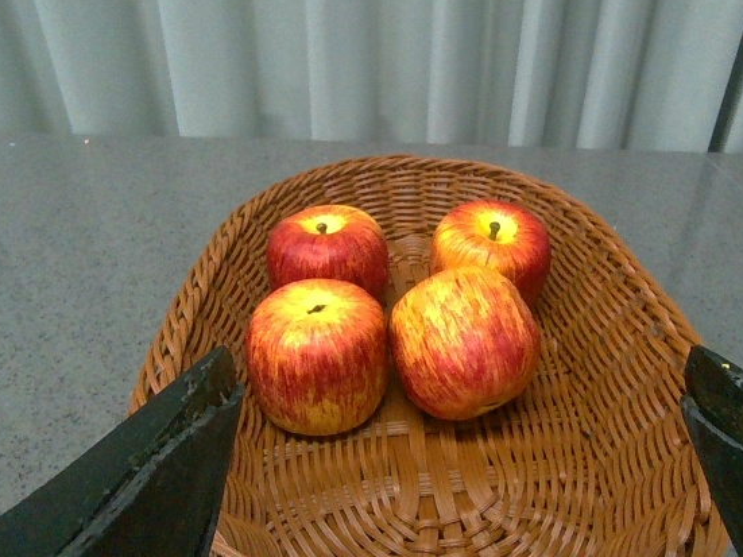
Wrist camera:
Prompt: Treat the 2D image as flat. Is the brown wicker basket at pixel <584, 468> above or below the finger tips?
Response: below

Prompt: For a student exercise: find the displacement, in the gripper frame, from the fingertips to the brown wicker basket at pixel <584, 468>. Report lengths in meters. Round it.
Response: right 0.07, then down 0.14, then forward 0.08

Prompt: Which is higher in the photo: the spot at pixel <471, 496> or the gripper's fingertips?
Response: the gripper's fingertips

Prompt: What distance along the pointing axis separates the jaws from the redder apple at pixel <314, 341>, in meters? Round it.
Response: 0.10

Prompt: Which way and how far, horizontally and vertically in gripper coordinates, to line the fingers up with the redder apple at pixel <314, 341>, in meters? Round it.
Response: left 0.05, then down 0.08

